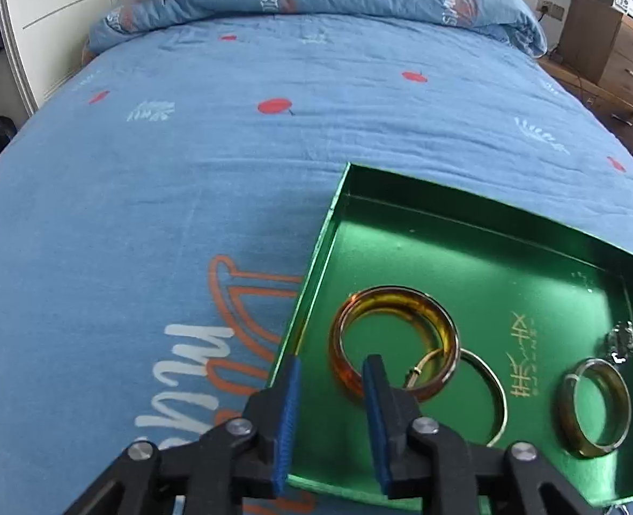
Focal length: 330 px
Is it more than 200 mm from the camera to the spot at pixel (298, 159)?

yes

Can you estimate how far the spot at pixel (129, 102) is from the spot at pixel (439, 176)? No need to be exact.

47 cm

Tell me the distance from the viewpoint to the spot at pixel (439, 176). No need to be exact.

30 cm

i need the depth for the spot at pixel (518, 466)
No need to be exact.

6 cm

